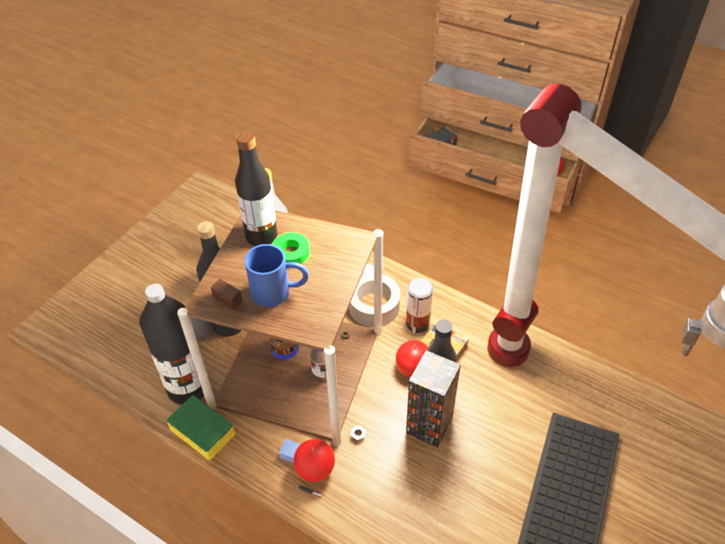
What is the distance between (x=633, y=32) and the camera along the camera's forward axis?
256.8 cm

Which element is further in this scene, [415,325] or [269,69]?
[269,69]

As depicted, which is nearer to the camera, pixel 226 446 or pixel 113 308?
pixel 226 446

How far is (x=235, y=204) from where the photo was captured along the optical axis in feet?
6.225

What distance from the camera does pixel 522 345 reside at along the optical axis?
1563mm

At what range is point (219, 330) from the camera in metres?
1.617

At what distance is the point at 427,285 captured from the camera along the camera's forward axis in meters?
1.542

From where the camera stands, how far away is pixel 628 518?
135.7 cm

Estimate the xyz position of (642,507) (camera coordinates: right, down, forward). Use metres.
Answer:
(0.509, 0.428, 1.369)

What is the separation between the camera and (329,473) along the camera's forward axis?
4.545 ft

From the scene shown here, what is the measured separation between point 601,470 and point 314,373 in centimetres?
58.2

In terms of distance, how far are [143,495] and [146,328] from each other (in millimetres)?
919

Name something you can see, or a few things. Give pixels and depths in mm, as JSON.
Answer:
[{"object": "bottle", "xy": [169, 346], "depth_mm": 1368}, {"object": "nut", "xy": [358, 438], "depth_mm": 1453}]

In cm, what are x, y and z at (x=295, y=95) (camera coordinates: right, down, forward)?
(-28.9, -76.4, 325.7)

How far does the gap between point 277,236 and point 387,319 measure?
1.192ft

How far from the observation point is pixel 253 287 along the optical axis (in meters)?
1.259

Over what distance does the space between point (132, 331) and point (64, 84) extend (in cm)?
210.5

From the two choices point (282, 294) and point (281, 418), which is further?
point (281, 418)
